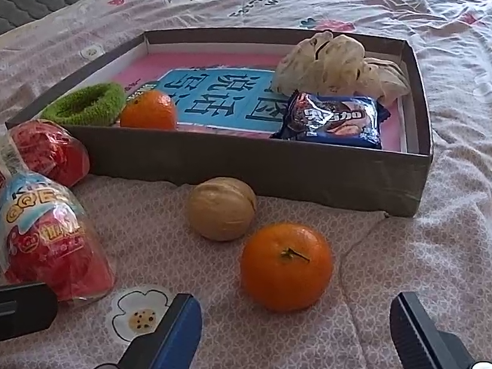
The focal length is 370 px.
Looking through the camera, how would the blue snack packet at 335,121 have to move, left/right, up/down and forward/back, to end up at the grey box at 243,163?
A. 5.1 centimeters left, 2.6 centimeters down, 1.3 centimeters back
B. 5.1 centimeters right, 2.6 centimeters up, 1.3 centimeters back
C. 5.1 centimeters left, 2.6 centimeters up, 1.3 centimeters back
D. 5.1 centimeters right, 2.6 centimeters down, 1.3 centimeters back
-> A
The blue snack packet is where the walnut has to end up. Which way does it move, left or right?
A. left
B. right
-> B
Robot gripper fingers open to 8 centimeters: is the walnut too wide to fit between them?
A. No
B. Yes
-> A
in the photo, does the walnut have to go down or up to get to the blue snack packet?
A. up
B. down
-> A
